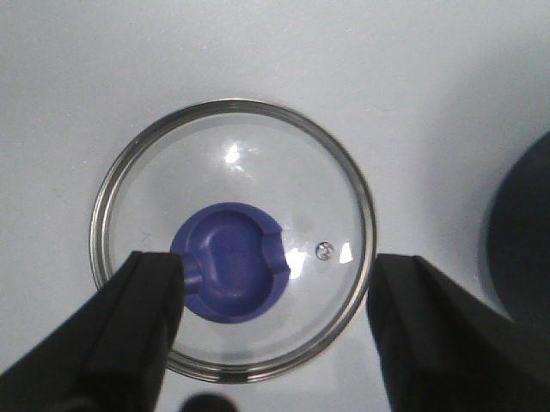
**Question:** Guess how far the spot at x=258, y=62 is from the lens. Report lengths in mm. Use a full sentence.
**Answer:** Seen from the camera, the spot at x=258, y=62 lies at a depth of 258 mm.

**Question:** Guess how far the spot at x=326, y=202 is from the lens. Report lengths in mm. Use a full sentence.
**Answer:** Seen from the camera, the spot at x=326, y=202 lies at a depth of 266 mm.

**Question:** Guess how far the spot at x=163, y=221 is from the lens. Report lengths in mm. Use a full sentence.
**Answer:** Seen from the camera, the spot at x=163, y=221 lies at a depth of 264 mm.

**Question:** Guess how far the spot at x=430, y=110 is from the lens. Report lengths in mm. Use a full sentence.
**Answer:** Seen from the camera, the spot at x=430, y=110 lies at a depth of 264 mm.

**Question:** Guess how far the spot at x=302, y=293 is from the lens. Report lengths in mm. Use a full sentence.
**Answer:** Seen from the camera, the spot at x=302, y=293 lies at a depth of 270 mm.

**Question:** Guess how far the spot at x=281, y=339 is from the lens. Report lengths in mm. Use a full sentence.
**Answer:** Seen from the camera, the spot at x=281, y=339 lies at a depth of 272 mm.

